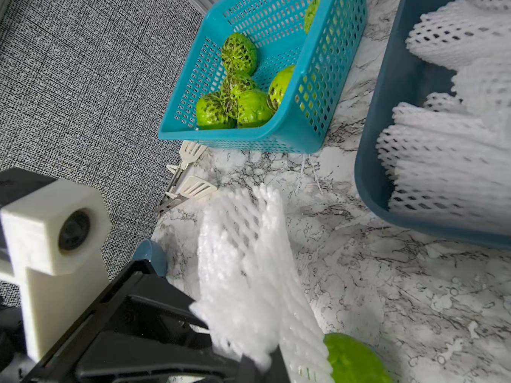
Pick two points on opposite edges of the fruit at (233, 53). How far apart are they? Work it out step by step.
True span ≈ 6.7 cm
Opposite edges: (221, 53), (257, 53)
Span in the image = 257 − 221 = 36 px
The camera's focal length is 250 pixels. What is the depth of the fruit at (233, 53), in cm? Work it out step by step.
Distance = focal length × true span ÷ span in the image = 250 × 6.7 ÷ 36 = 46.5 cm
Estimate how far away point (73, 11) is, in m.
0.536
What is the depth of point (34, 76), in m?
0.518
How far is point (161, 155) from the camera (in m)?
0.699
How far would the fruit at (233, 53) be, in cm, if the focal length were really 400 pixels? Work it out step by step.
Distance = focal length × true span ÷ span in the image = 400 × 6.7 ÷ 36 = 74.4 cm
